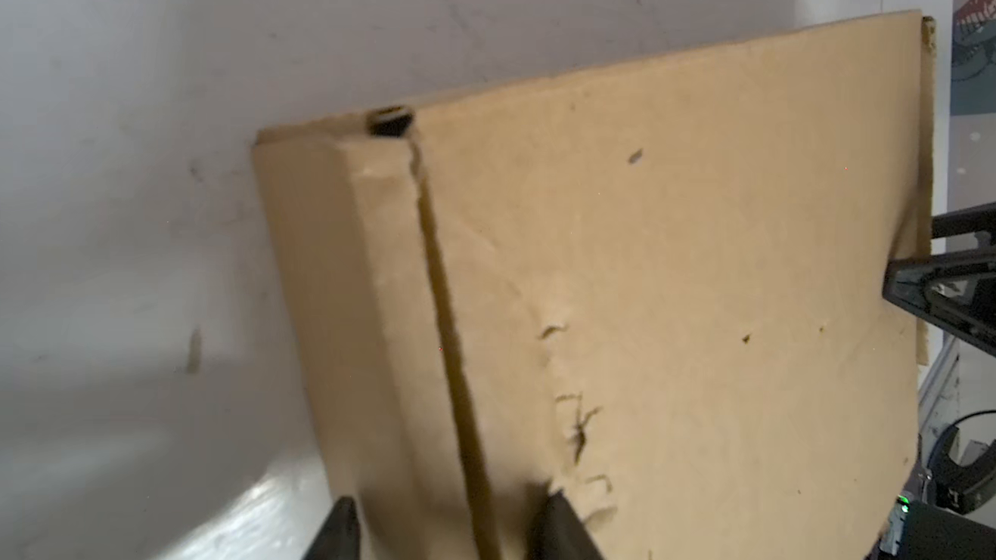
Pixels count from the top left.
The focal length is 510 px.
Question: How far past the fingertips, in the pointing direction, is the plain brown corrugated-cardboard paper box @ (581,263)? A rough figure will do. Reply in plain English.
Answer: 24 mm in the pointing direction.

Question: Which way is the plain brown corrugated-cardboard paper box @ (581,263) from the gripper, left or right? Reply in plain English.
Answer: From what I can see, right.

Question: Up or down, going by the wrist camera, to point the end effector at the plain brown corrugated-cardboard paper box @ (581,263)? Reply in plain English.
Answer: The answer is up.

